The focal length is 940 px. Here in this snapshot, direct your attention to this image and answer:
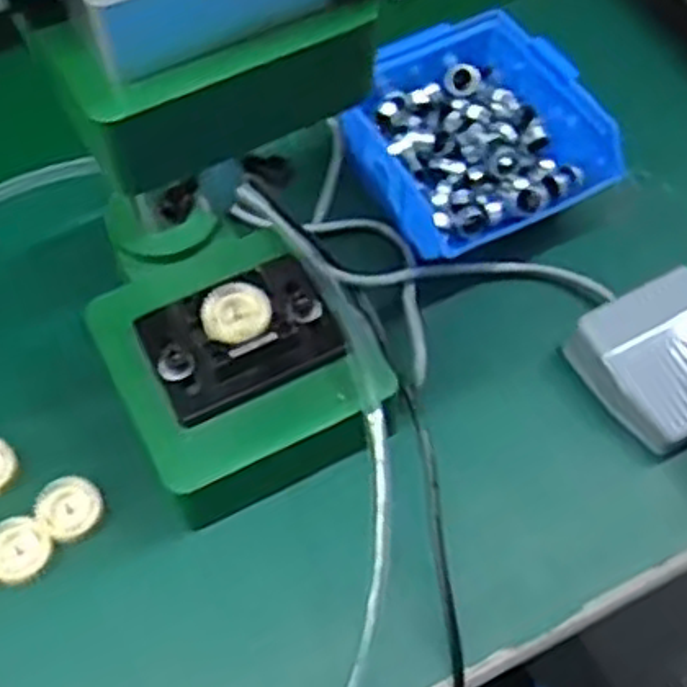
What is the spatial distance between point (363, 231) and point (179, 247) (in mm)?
122

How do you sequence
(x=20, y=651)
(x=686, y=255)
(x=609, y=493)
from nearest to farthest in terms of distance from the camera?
(x=20, y=651), (x=609, y=493), (x=686, y=255)

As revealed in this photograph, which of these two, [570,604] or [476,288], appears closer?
[570,604]

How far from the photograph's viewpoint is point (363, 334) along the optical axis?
473mm

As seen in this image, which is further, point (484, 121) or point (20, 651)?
point (484, 121)

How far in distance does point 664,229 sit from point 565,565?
250 mm

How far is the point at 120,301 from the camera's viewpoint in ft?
1.635

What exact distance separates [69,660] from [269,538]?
0.368ft

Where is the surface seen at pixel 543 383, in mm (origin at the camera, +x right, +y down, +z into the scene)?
(111, 22, 523)

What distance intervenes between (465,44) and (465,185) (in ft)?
0.331

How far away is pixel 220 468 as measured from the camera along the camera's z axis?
444mm

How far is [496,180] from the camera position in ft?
1.854

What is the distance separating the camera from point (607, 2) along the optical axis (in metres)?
0.686

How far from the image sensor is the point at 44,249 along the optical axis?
56.6cm

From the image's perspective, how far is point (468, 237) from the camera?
22.10 inches

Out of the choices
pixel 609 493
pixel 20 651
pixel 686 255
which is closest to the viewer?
pixel 20 651

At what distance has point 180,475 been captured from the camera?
0.442 metres

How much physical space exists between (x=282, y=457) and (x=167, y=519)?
0.074 meters

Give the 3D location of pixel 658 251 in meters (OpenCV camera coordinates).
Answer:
(0.209, -0.061, 0.626)

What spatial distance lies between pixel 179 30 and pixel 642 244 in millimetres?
420

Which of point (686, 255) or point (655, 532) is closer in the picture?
point (655, 532)

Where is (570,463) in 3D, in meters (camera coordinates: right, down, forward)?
(0.120, 0.064, 0.500)

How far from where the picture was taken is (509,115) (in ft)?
1.854
